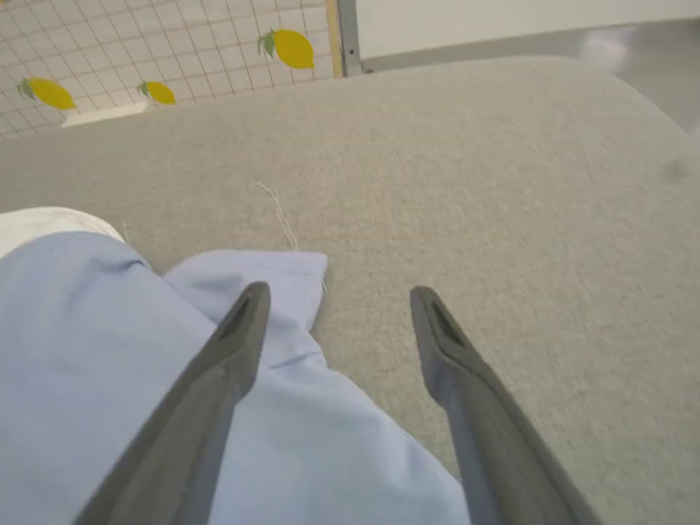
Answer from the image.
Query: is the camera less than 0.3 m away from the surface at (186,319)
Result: Yep
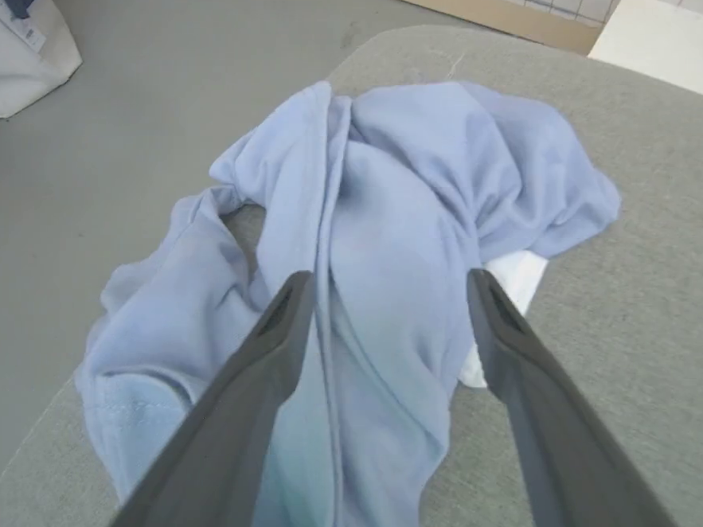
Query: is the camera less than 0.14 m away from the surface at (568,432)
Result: Yep
